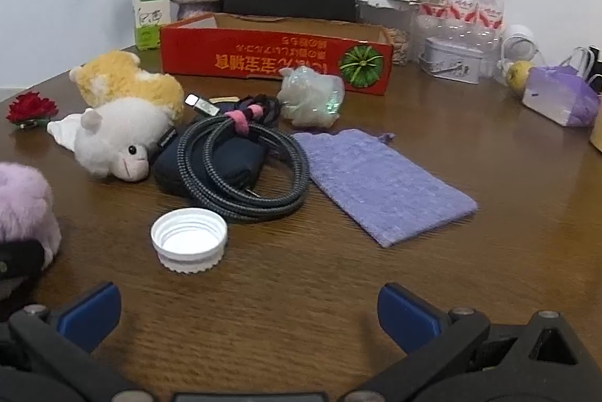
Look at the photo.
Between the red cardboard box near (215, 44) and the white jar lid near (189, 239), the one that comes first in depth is the white jar lid.
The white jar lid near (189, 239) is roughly 4.0 centimetres across.
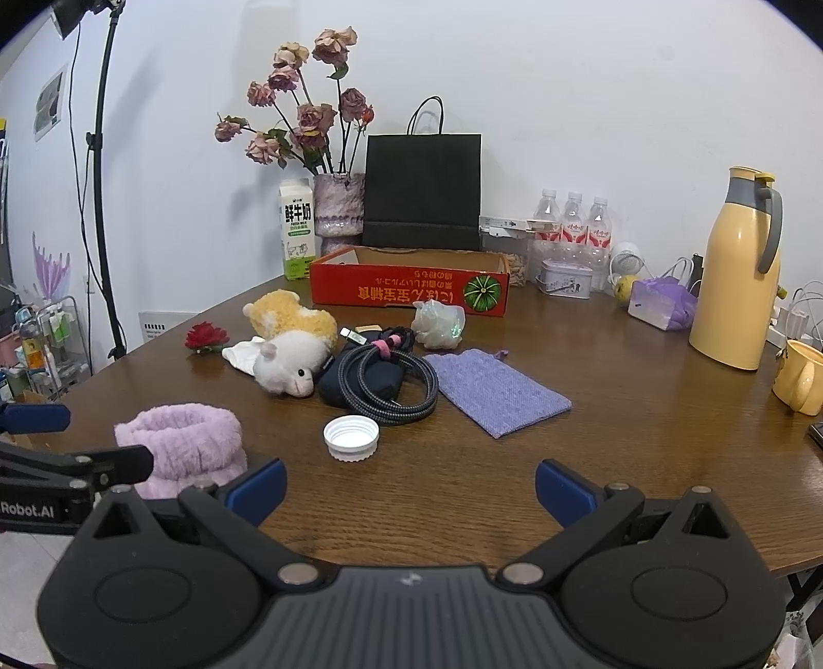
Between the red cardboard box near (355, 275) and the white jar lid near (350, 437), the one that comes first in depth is the white jar lid.
